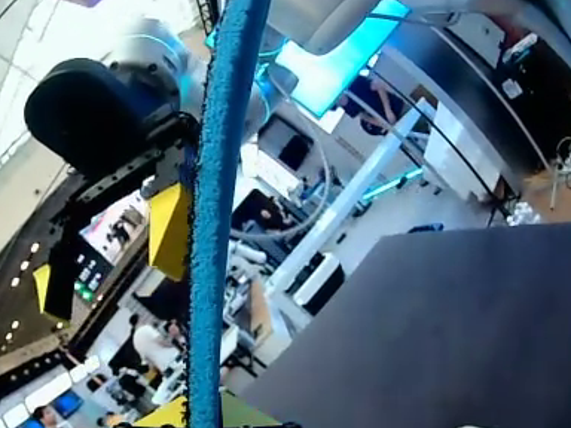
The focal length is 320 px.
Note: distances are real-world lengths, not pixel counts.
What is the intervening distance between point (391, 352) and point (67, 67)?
570mm

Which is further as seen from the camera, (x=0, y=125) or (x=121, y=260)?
(x=121, y=260)

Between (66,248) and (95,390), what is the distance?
6.58 meters

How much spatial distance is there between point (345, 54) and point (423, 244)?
98.2 cm

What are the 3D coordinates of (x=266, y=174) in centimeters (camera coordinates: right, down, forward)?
(-33.4, -74.9, 597.2)

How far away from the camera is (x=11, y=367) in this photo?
4.25 metres

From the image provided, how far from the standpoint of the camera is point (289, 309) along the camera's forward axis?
2.84 metres

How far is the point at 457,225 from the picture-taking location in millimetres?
2065

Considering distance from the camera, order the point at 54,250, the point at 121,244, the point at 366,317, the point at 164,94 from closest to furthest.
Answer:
1. the point at 54,250
2. the point at 164,94
3. the point at 366,317
4. the point at 121,244

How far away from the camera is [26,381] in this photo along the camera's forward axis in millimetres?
4224

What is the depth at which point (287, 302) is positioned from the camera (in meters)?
2.83

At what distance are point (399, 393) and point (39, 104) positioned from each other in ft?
1.71

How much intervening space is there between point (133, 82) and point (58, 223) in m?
0.13

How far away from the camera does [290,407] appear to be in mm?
590

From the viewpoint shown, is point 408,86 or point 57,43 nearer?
point 408,86

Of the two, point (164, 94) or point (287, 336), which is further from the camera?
point (287, 336)

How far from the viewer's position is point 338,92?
4.334 ft

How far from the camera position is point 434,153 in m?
1.91

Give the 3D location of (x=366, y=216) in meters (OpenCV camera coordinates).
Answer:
(1.231, 0.000, 4.676)

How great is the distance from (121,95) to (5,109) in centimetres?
617.0

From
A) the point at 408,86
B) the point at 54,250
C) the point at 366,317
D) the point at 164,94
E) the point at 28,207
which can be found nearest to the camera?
the point at 54,250

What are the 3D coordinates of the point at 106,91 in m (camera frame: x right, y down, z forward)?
(-0.106, -0.084, 0.166)

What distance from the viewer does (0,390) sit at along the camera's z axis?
12.230ft
